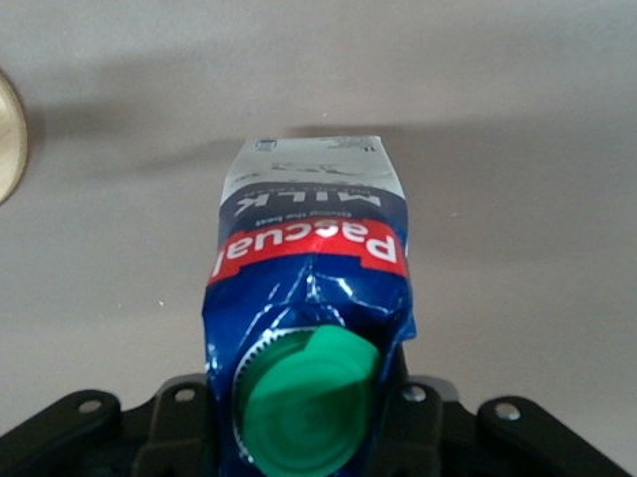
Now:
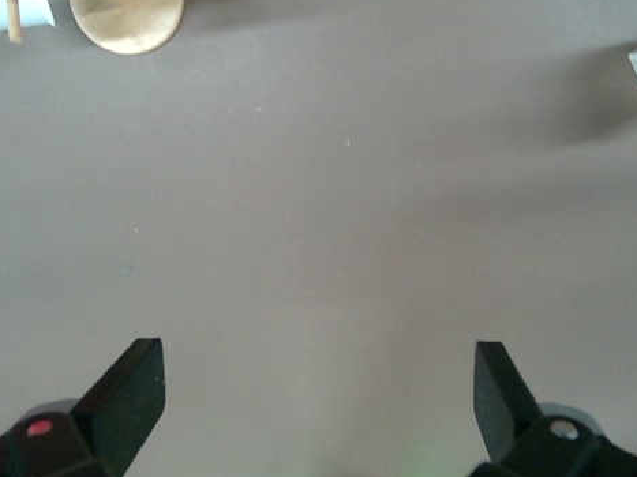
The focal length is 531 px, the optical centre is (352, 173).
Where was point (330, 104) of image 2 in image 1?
hidden
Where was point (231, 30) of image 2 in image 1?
[109, 182]
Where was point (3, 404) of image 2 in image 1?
out of view
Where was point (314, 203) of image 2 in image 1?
hidden
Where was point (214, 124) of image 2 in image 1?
[94, 325]
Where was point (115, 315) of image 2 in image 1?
out of view
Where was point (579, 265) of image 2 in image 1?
out of view
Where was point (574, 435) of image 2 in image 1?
on the gripper
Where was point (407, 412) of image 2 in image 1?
out of view
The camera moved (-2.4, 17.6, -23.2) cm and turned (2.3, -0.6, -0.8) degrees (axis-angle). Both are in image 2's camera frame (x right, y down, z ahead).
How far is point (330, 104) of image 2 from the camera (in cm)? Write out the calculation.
Match in image 1: hidden, so can't triangulate
Depth by eye ≈ 59.5 cm
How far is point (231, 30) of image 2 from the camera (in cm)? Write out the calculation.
Match in image 1: (109, 182)
Lens distortion: small
With the camera's turn undone = (109, 182) rotated by (-2.3, 0.6, 0.8) degrees = (115, 200)
Shift in y = 200 - 30 = 170 px
Pixels from centre = 200 - 173 = 27 px
Depth = (focal length · move down - pixels from centre · move ahead) / shift = (531 · 17.6 - 27 · (-23.2)) / 170 = (9345.6 - (-626.4)) / 170 = 9972 / 170 = 58.7 cm
